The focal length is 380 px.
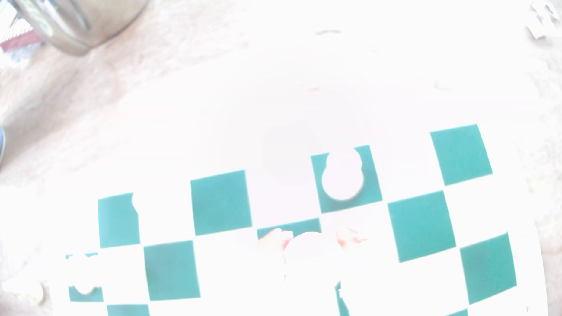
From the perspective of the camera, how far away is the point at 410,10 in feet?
0.84

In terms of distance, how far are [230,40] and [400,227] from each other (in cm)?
18.1

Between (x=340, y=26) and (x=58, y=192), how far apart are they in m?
0.26

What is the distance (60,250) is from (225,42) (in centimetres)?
20.7

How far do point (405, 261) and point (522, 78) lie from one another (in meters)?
0.17

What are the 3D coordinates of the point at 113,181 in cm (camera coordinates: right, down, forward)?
(-11.9, 1.6, 23.8)

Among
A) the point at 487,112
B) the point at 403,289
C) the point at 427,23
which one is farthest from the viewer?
the point at 427,23

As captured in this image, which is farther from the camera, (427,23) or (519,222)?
(427,23)

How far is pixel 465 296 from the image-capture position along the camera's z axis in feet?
0.58

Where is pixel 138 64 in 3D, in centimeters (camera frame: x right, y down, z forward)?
(-11.8, -7.7, 27.6)

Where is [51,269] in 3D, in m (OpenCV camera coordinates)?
(-0.181, 0.086, 0.220)

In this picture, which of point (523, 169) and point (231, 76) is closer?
point (523, 169)

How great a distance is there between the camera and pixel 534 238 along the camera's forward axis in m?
0.18

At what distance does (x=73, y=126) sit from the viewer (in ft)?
0.87

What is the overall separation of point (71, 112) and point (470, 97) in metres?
0.32

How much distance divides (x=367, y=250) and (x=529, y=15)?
26.3 centimetres

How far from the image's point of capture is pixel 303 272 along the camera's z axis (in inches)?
7.79

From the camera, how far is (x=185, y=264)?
20.9 centimetres

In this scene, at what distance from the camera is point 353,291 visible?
0.622ft

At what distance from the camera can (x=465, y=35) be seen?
0.24m

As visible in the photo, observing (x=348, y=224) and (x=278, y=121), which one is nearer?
(x=348, y=224)

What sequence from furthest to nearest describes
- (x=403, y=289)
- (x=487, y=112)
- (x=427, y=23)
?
(x=427, y=23)
(x=487, y=112)
(x=403, y=289)

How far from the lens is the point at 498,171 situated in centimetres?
20.1
